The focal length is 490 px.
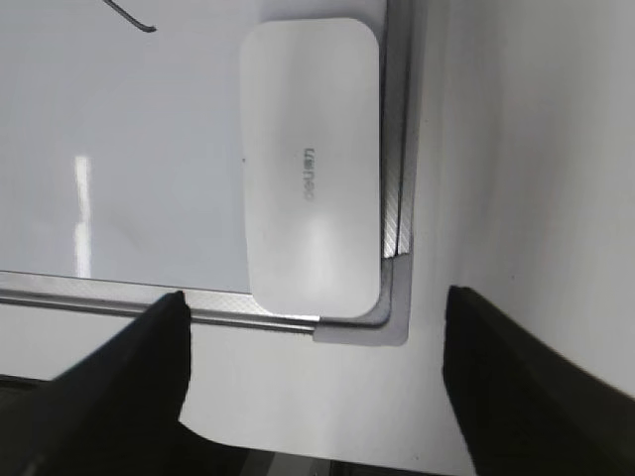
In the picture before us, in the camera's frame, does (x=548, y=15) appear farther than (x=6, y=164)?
No

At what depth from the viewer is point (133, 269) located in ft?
0.918

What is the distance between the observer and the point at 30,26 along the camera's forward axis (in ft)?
0.895

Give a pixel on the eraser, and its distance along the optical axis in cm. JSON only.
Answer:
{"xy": [313, 164], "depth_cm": 25.6}

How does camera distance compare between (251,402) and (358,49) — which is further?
(251,402)

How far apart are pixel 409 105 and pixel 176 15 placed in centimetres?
13.2

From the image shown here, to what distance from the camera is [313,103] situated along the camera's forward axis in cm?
25.2

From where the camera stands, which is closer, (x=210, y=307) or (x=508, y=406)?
(x=508, y=406)

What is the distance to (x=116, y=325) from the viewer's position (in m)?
0.286

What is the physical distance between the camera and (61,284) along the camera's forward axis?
288 mm

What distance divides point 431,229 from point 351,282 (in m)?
0.051

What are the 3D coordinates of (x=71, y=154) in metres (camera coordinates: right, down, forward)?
(-0.140, -0.037, 0.278)

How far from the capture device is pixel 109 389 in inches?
3.10

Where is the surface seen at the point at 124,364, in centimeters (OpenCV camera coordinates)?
(-3.4, 2.5, 8.5)

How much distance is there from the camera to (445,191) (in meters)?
0.255

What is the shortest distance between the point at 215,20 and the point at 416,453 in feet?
0.852

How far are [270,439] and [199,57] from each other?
21.8 centimetres

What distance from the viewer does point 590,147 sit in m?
0.244
